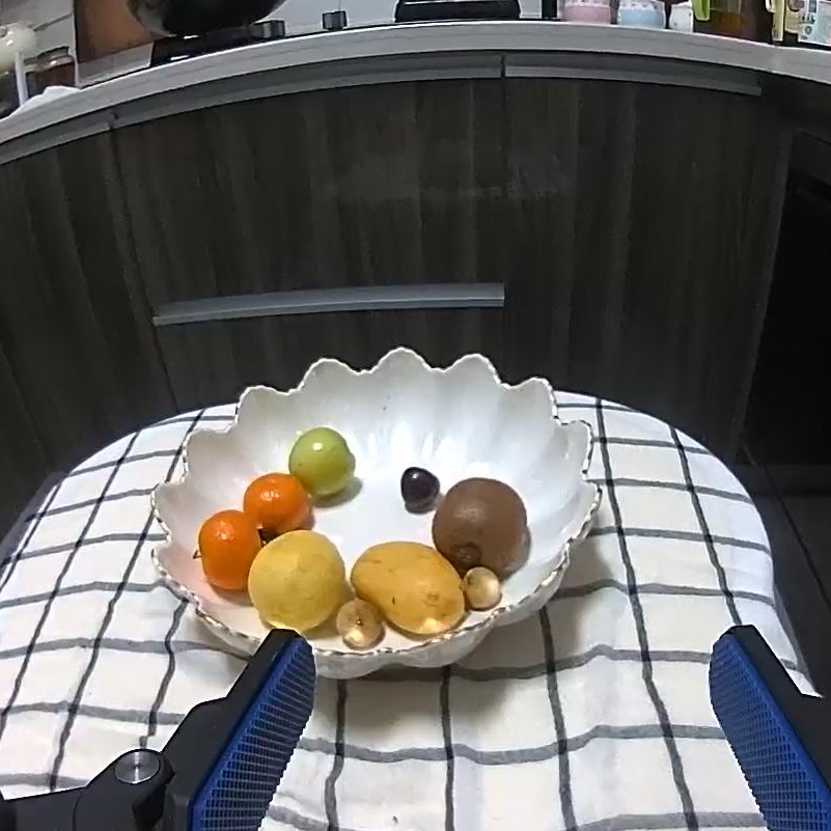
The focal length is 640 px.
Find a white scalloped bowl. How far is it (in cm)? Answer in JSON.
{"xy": [459, 398], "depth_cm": 49.7}
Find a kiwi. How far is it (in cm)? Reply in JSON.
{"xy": [481, 525], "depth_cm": 37.5}
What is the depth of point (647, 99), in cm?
75.7
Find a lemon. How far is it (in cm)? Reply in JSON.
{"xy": [297, 582], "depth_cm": 33.7}
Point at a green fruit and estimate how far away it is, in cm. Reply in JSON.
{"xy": [322, 462], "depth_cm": 43.8}
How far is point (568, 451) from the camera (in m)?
0.422
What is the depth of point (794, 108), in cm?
72.1
